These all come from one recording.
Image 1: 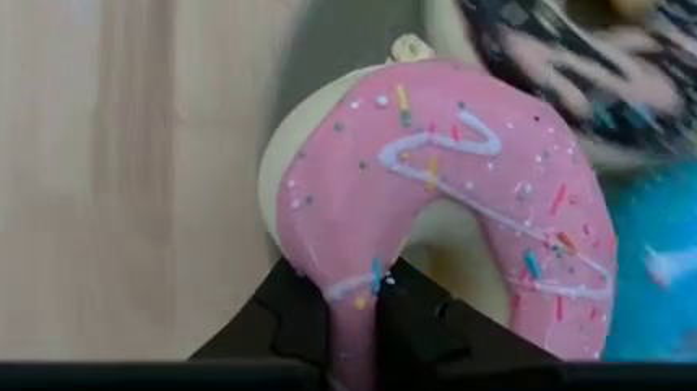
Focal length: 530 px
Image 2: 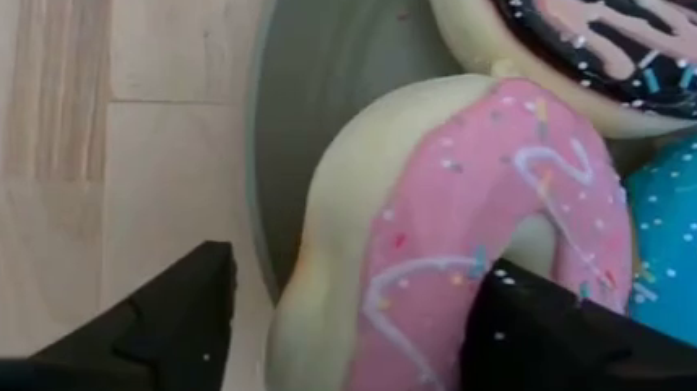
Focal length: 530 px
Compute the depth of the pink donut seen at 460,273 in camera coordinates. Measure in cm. approx. 7.8 centimeters
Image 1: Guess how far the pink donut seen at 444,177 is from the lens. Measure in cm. approx. 9.3 centimeters
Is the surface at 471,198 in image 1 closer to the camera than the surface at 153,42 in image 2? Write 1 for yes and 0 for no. 1
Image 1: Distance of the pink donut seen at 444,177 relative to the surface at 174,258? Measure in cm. approx. 9.7 centimeters
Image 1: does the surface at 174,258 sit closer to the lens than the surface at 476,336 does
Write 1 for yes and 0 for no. 0
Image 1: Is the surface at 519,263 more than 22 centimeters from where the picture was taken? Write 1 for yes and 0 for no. 0
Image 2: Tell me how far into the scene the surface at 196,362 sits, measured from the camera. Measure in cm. approx. 7.3 centimeters
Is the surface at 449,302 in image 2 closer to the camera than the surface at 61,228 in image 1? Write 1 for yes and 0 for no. 1
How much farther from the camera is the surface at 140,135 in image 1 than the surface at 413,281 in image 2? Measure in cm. 8.3 centimeters
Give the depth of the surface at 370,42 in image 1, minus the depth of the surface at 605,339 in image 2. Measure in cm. 9.3 centimeters
